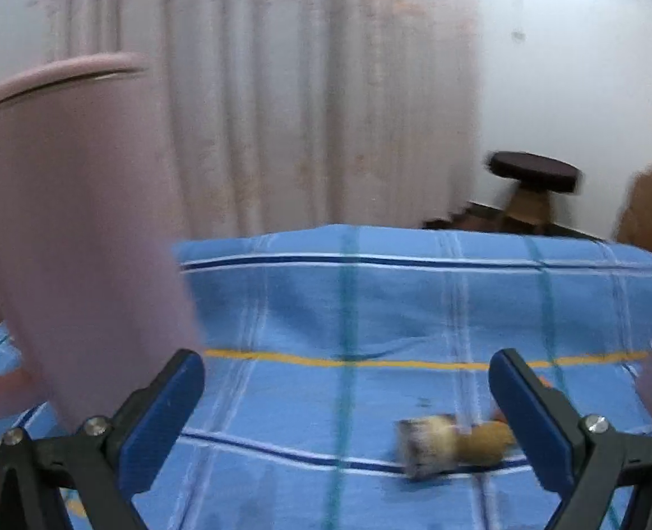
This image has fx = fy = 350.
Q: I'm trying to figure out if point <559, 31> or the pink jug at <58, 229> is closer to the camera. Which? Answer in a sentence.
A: Of the pink jug at <58, 229> and point <559, 31>, the one nearer the lens is the pink jug at <58, 229>.
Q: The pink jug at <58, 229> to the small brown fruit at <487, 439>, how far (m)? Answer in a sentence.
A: The direct distance between the pink jug at <58, 229> and the small brown fruit at <487, 439> works out to 0.234 metres.
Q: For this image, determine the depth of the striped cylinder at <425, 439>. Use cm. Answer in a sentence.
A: Measured from the camera, the striped cylinder at <425, 439> is 14.6 centimetres away.
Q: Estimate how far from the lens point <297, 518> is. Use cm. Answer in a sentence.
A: Measured from the camera, point <297, 518> is 13.4 centimetres away.
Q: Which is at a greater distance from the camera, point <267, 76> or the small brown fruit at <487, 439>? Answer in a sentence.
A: Looking at point <267, 76> and the small brown fruit at <487, 439>, the one further back is point <267, 76>.
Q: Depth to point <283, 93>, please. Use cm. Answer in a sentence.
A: Measured from the camera, point <283, 93> is 96.3 centimetres away.
